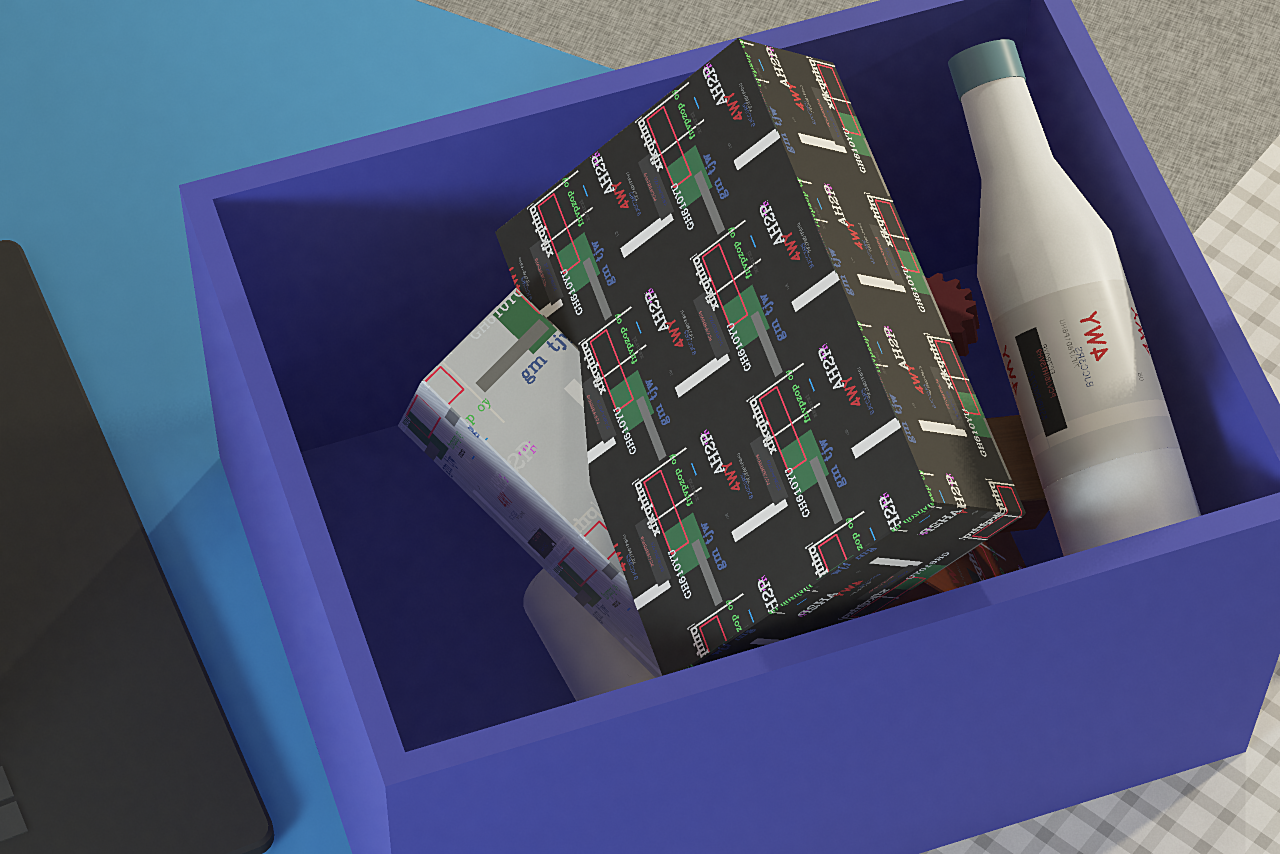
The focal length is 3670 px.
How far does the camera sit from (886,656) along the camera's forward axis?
1.466 meters

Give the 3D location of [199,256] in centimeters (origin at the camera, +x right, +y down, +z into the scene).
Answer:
(-18.7, -7.2, 156.0)

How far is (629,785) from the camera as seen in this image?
58.45 inches

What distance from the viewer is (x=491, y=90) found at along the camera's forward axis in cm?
186.8

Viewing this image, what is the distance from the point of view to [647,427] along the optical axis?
1.502 meters

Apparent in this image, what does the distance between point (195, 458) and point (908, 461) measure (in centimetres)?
45.9

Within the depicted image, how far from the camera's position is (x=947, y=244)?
70.40 inches

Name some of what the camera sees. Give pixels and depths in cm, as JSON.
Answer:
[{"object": "box", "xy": [758, 363], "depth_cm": 146.7}]

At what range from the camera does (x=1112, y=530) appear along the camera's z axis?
152.0 centimetres

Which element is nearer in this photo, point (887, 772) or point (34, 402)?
point (887, 772)

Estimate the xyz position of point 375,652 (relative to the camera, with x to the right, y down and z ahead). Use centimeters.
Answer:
(-12.2, 10.4, 169.0)

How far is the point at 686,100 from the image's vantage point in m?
1.504

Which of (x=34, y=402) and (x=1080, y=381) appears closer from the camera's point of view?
(x=1080, y=381)

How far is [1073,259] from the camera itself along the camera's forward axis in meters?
1.541

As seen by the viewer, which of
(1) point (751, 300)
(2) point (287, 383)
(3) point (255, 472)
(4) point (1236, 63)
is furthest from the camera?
(4) point (1236, 63)

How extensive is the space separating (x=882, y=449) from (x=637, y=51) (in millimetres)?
1683

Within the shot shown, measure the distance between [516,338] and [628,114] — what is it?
0.138 meters

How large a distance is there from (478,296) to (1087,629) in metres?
0.345
